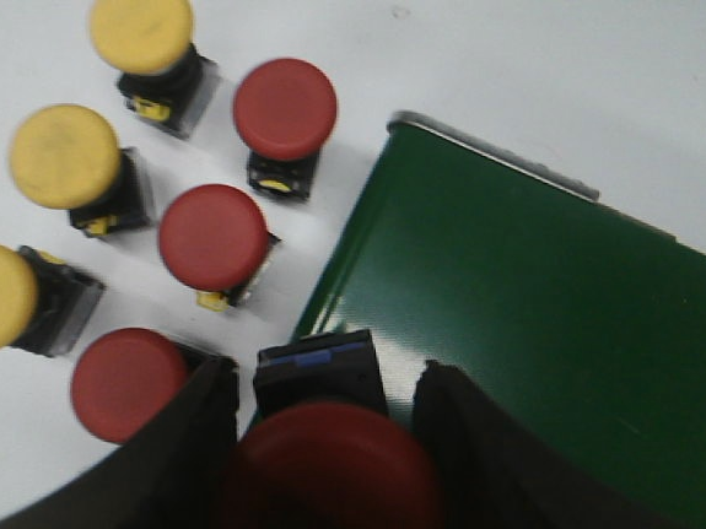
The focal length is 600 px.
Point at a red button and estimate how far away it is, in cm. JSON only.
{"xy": [284, 101], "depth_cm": 21.5}
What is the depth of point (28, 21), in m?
0.295
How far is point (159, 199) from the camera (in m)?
0.285
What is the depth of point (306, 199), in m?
0.281
